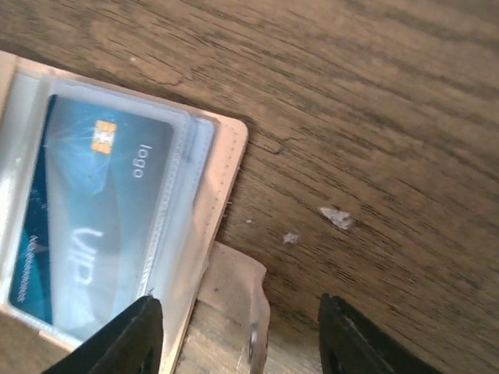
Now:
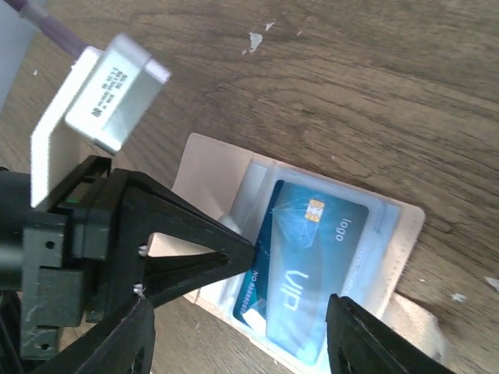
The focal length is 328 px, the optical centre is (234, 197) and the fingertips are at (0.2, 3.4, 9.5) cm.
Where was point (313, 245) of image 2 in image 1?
[105, 188]
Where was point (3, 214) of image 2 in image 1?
out of view
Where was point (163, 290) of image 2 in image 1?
out of view
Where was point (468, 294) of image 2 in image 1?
[301, 232]
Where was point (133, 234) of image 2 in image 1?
out of view
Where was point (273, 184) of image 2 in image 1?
[46, 104]
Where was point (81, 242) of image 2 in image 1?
out of view
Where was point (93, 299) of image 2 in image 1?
out of view
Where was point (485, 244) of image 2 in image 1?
[319, 164]
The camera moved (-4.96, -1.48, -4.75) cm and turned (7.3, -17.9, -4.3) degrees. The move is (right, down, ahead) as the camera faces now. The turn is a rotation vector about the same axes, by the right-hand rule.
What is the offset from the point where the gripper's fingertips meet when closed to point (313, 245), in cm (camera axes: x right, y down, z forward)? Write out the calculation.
Match in image 1: (105, 188)
Lens distortion: small
Without the rotation = (105, 188) rotated by (-7.3, 17.9, 4.3) degrees = (213, 224)
Parallax in x = 213 - 313 = -100 px
Pixels from centre = 213 - 234 = -21 px
Depth = (focal length · move right - pixels from centre · move ahead) / parallax = (328 · (-4.96) - (-21) · (-4.75)) / (-100) = (-1626.88 - 99.75) / (-100) = -1726.63 / (-100) = 17.3 cm
Right of the camera = (x - centre x) · depth / focal length = (313 - 234) · 17.3 / 328 = 4.2 cm
Down from the camera = (y - centre y) · depth / focal length = (245 - 197) · 17.3 / 328 = 2.5 cm
Offset = (right, down, depth) - fingertips = (4.2, 2.5, 17.3) - (0.2, 3.4, 9.5) = (4.0, -0.9, 7.8) cm
Is that point where the fingertips would close? no
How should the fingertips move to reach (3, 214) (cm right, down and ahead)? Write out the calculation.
Match in image 1: out of view, so can't triangulate
Depth by eye ≈ 13.6 cm
Right of the camera = (x - centre x) · depth / focal length = (3 - 234) · 13.6 / 328 = -9.6 cm
Down from the camera = (y - centre y) · depth / focal length = (214 - 197) · 13.6 / 328 = 0.7 cm
Offset = (right, down, depth) - fingertips = (-9.6, 0.7, 13.6) - (0.2, 3.4, 9.5) = (-9.8, -2.7, 4.1) cm
Is that point where the fingertips would close? no
